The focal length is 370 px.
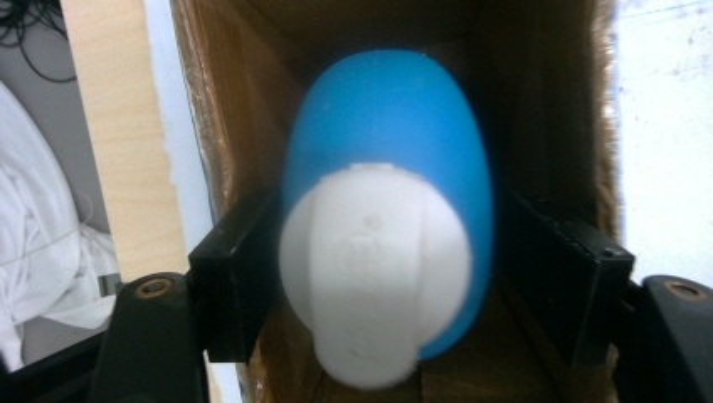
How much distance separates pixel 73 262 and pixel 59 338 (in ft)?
0.927

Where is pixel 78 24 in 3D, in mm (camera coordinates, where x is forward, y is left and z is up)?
(293, 226, 144)

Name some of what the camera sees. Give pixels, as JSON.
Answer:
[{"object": "smooth blue-and-white egg-shaped toy", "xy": [387, 209]}]

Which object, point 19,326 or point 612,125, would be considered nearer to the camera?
point 612,125

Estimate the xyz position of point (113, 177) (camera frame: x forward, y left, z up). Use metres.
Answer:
(0.306, 0.206, 0.021)

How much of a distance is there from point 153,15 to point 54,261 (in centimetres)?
107.8

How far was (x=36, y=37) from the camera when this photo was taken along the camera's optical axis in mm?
1027

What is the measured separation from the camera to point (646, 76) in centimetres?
22.1

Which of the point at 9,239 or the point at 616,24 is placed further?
the point at 9,239

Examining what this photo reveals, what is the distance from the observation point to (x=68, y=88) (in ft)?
3.375

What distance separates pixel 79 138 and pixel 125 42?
0.974 metres

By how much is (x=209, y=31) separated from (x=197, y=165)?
0.198 metres

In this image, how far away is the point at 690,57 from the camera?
0.216 metres

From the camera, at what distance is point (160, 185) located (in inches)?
11.64

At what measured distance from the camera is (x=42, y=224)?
1.020m

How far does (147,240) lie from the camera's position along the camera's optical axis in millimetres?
306

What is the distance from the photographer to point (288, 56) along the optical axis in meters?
0.157

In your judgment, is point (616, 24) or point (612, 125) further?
point (616, 24)
